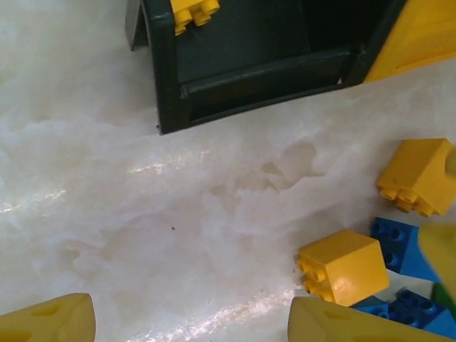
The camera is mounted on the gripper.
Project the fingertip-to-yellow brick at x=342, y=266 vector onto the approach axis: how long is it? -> around 0.097 meters
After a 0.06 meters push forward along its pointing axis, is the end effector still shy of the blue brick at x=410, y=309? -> yep
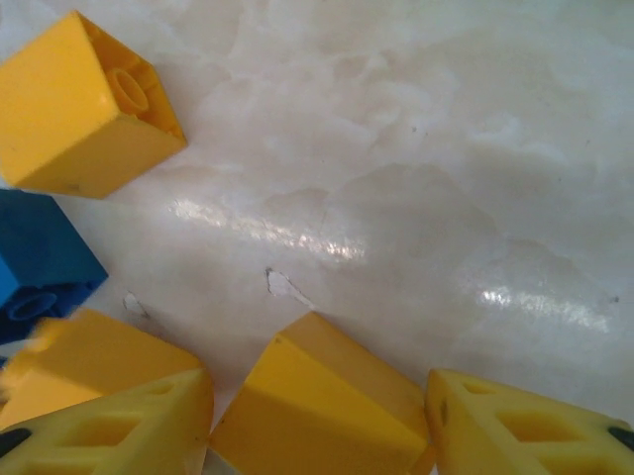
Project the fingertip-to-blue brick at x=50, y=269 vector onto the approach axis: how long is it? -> around 0.030 meters
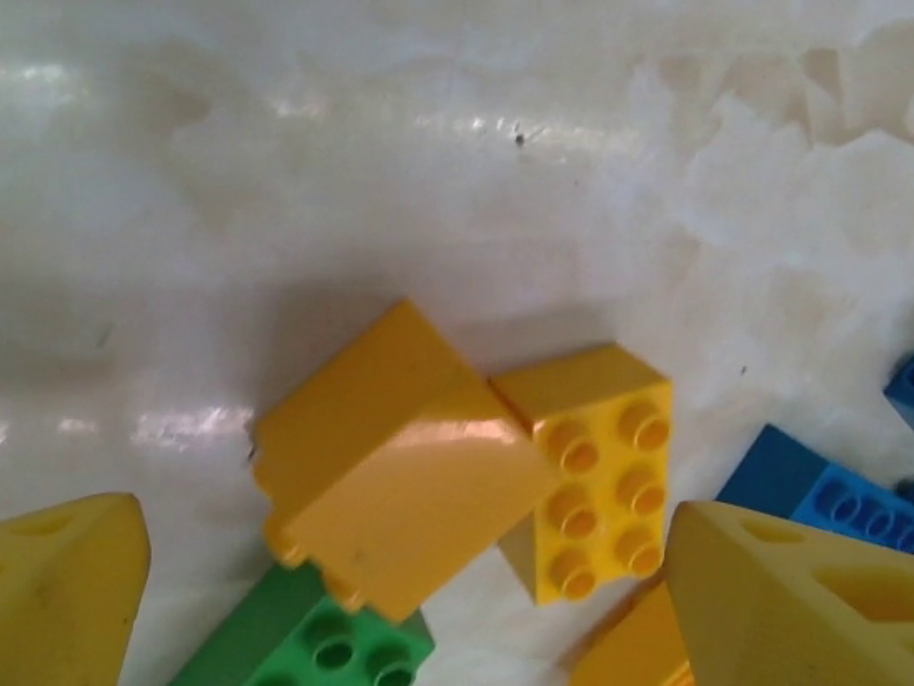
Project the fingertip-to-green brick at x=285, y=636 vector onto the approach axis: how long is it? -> around 0.011 meters
